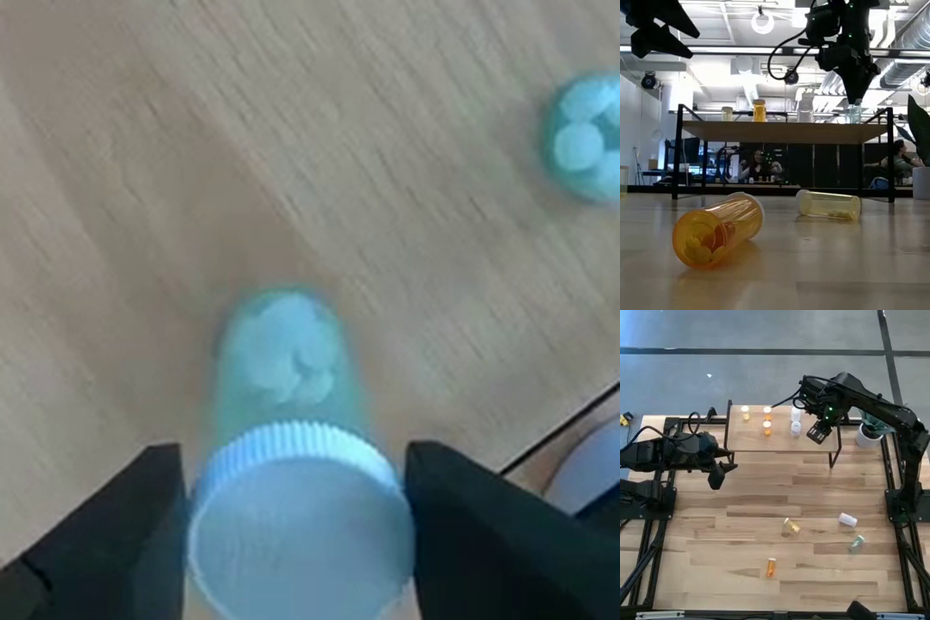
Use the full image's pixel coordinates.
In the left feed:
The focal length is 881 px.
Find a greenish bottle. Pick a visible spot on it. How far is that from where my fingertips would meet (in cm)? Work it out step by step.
Where the fingertips would meet: pixel (308, 475), depth ≈ 10.9 cm
Greenish bottle: pixel (283, 463), depth ≈ 9.4 cm
Ahead = object depth - fingertip depth = 9.4 - 10.9 = -1.5 cm
Right of the fingertips ≈ -0.4 cm
Down from the fingertips ≈ -0.4 cm
Straight-line distance = √(ahead² + right² + down²) = √((-1.5)² + (-0.4)² + (-0.4)²) = 1.6 cm
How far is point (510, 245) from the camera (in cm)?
16.2
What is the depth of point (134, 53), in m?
0.15
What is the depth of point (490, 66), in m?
0.16
